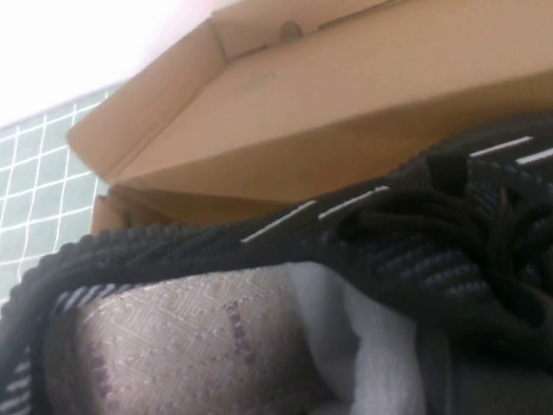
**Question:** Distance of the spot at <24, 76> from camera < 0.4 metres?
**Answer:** No

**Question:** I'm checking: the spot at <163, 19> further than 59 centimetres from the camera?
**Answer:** No

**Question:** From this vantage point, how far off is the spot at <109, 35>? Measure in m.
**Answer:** 0.491 metres

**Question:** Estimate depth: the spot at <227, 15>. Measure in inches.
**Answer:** 17.6 inches

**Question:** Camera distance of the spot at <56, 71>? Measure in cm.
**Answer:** 54.9 centimetres

